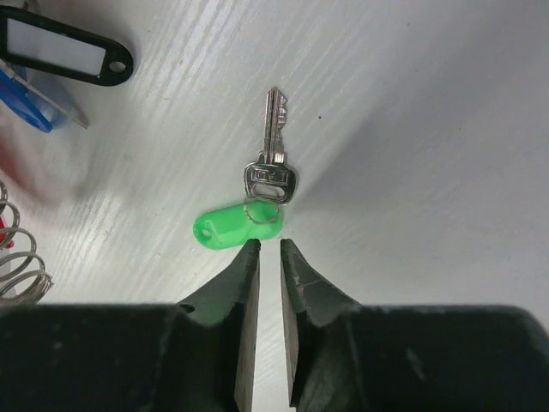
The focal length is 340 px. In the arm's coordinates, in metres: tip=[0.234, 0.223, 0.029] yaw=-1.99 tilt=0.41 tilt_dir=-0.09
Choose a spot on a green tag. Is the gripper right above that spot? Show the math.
Green tag: at (226, 227)
Spot straight below the gripper: (275, 223)
Gap right in the picture ~ -0.024 m
Gap up in the picture ~ -0.003 m
Picture right, in the arm's axes = (cos(yaw), sin(yaw)) = (cos(-1.99), sin(-1.99)) = (-0.407, -0.913)
Picture up, in the arm's axes = (-sin(yaw), cos(yaw)) = (0.913, -0.407)
Move = gap right * picture right + gap up * picture up = -0.024 * (-0.407, -0.913) + (-0.003) * (0.913, -0.407) = (0.007, 0.023) m
Target = tip + move = (0.234, 0.223) + (0.007, 0.023) = (0.241, 0.246) m
Distance to move = sqrt(0.007**2 + 0.023**2) = 0.024 m
Lined up (within 0.02 m)? 0.024 >= 0.02, so no
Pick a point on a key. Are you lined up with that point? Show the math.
Key: at (269, 173)
Spot straight below the gripper: (275, 223)
Gap right in the picture ~ -0.003 m
Gap up in the picture ~ 0.024 m
Picture right, in the arm's axes = (cos(yaw), sin(yaw)) = (cos(-1.99), sin(-1.99)) = (-0.407, -0.913)
Picture up, in the arm's axes = (-sin(yaw), cos(yaw)) = (0.913, -0.407)
Move = gap right * picture right + gap up * picture up = -0.003 * (-0.407, -0.913) + 0.024 * (0.913, -0.407) = (0.023, -0.007) m
Target = tip + move = (0.234, 0.223) + (0.023, -0.007) = (0.257, 0.216) m
Distance to move = sqrt(0.023**2 + (-0.007)**2) = 0.024 m
Lined up (within 0.02 m)? 0.024 >= 0.02, so no
